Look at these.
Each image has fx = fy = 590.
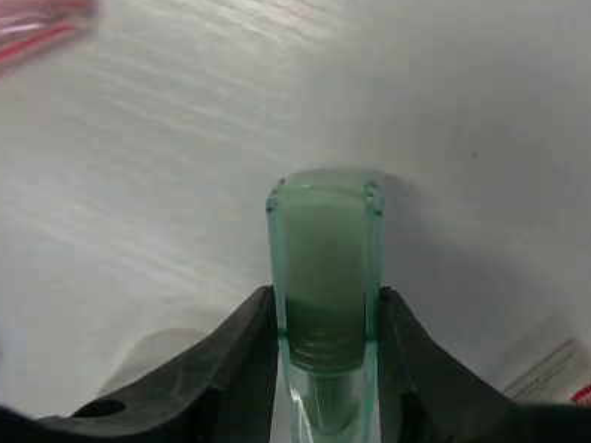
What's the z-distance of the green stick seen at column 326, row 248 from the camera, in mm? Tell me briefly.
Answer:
Roughly 136 mm from the viewpoint.
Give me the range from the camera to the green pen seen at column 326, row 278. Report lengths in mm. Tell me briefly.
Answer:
Approximately 138 mm.
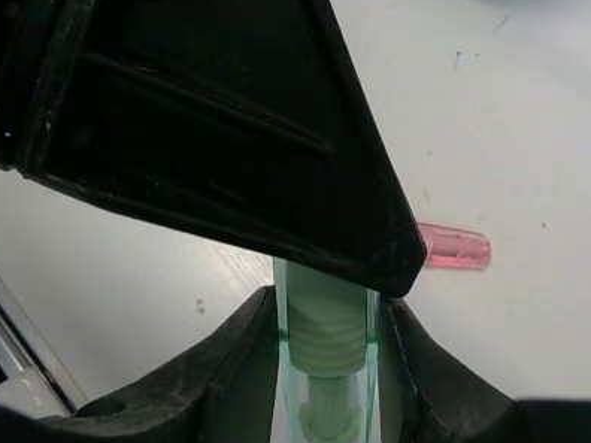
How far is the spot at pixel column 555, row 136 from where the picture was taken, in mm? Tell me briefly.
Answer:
Maybe 387 mm.
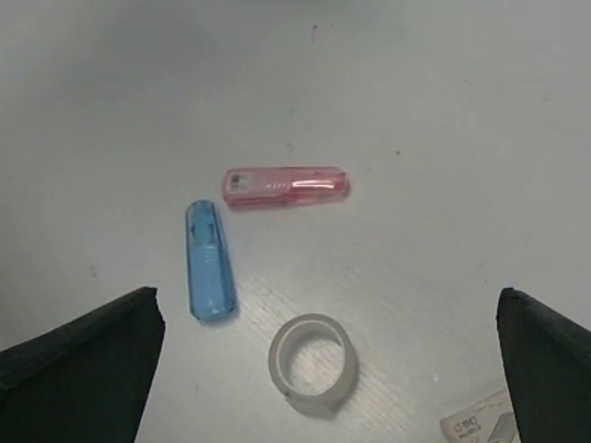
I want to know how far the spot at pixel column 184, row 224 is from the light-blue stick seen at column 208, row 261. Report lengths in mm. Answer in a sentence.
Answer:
The distance is about 44 mm.
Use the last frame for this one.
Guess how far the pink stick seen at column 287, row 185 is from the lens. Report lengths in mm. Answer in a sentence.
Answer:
The camera is 397 mm from the pink stick seen at column 287, row 185.
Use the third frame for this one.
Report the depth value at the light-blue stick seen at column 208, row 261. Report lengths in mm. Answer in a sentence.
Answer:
That's 380 mm.
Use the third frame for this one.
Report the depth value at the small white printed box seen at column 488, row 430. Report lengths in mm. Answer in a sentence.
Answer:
The small white printed box seen at column 488, row 430 sits about 296 mm away.
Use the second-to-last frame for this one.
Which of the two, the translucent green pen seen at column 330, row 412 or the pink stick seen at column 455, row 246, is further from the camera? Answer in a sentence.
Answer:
That would be the pink stick.
